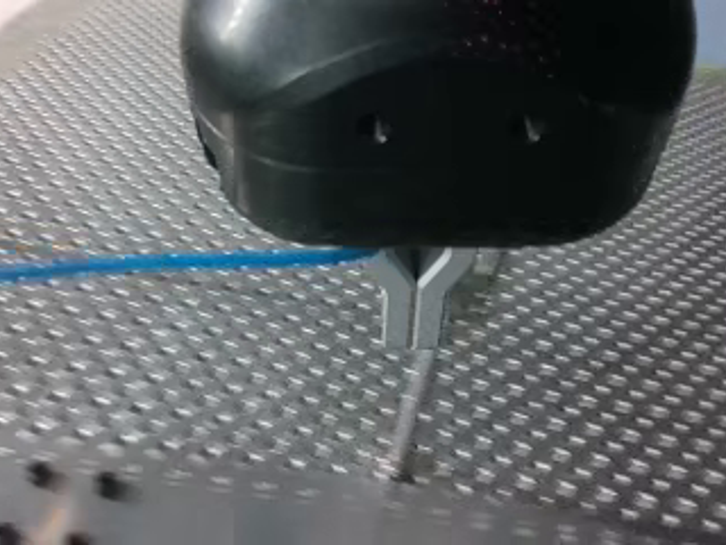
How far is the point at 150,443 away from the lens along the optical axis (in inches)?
12.73

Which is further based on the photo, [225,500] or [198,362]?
[198,362]

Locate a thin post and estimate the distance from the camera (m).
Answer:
(411, 414), 0.311 m

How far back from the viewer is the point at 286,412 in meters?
0.351

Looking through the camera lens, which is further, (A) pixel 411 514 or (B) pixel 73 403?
(B) pixel 73 403

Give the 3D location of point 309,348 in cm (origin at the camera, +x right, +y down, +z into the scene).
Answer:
(-3.0, 4.3, 38.6)

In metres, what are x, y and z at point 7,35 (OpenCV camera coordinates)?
(-0.336, -0.224, 0.661)

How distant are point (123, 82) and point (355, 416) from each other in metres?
0.407

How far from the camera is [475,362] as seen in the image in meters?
0.403

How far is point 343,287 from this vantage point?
430 millimetres

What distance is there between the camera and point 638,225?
0.530 meters

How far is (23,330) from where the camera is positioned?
1.210 feet

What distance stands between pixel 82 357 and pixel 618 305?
328 millimetres

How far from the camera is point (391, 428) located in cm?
35.1

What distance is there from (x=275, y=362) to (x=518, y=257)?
0.195 m

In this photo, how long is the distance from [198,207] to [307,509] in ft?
0.807

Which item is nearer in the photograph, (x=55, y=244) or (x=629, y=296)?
(x=55, y=244)

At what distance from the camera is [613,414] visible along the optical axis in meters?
0.379
